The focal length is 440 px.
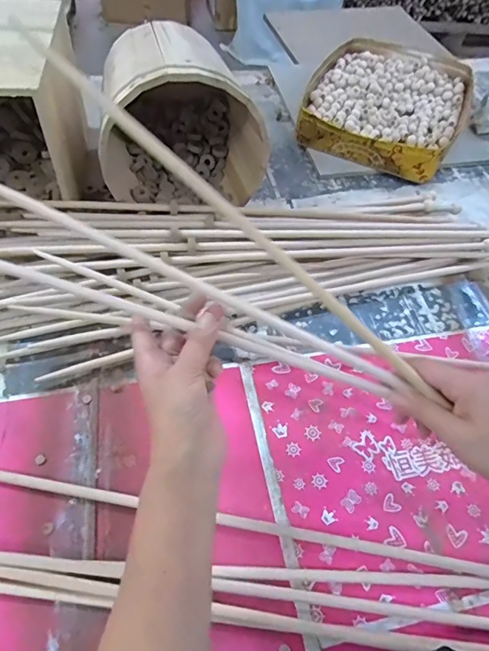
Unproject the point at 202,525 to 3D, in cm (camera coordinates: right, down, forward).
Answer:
(-3.0, 14.4, 31.2)

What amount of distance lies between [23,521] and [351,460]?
13.63 inches

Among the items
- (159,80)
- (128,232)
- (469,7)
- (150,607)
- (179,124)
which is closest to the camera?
(150,607)

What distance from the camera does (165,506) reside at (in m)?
0.297

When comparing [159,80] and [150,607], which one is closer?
[150,607]

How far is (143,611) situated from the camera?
0.887ft

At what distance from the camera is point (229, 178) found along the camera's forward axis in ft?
2.316

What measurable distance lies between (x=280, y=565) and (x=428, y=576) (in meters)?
0.148

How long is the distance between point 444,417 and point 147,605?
0.270 m

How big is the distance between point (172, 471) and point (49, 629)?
0.219 meters

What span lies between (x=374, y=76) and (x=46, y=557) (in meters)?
0.970

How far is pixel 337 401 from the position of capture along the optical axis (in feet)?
1.748

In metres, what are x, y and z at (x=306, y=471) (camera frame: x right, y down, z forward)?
(0.069, 0.162, 0.484)

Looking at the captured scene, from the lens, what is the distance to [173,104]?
713 mm

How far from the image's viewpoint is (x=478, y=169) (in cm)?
81.1

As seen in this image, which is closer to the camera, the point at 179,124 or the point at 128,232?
the point at 128,232

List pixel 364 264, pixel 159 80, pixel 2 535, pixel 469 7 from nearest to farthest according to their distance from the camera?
1. pixel 2 535
2. pixel 159 80
3. pixel 364 264
4. pixel 469 7

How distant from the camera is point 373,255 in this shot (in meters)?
0.647

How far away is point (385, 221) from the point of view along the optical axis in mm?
673

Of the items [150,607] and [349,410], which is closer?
[150,607]

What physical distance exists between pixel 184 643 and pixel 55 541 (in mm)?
201

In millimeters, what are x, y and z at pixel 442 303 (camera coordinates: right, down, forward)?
(287, -32, 631)

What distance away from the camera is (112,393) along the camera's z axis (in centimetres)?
51.8
